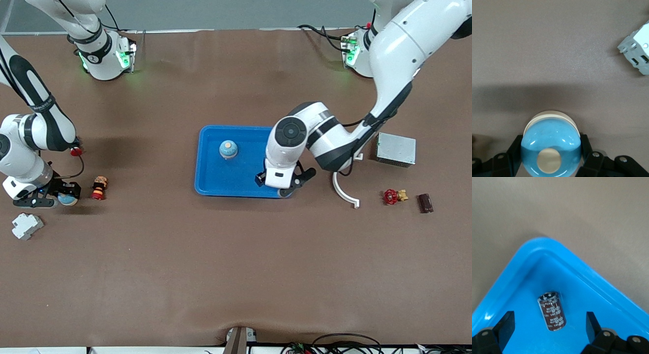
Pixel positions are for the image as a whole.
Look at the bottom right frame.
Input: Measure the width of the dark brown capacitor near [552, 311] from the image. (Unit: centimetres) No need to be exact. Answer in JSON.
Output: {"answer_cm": 3}
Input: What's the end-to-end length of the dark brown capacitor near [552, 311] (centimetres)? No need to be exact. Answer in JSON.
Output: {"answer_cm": 5}
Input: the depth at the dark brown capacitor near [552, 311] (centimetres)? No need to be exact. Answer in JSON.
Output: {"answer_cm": 19}
